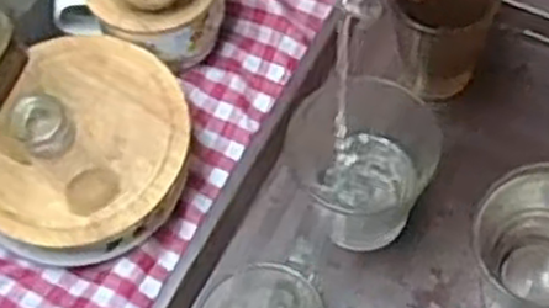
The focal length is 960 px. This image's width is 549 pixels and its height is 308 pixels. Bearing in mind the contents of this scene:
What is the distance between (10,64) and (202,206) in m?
0.169

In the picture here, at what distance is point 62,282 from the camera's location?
0.651m

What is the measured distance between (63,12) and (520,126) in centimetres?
33.7

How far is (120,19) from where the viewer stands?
663 millimetres

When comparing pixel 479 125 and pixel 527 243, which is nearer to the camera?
pixel 527 243

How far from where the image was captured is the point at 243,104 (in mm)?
711

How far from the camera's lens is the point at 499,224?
0.605m

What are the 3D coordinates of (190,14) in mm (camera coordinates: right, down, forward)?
(-57, -96, 667)

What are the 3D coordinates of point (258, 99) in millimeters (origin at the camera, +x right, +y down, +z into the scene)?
(-12, -41, 712)

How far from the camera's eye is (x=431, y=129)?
2.015 feet

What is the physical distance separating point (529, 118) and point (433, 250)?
12.2 centimetres

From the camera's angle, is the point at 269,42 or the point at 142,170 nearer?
the point at 142,170

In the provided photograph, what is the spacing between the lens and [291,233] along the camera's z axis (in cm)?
65.9

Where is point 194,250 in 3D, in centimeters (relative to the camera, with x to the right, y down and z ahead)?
(-5.5, 6.7, 66.6)

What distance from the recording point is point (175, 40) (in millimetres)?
680

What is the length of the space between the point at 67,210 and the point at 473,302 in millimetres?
273

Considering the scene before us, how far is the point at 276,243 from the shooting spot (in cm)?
65.8

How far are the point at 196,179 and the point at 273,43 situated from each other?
121 mm

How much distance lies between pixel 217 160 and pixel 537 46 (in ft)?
0.837

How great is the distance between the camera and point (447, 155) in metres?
0.677

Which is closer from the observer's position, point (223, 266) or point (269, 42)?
point (223, 266)
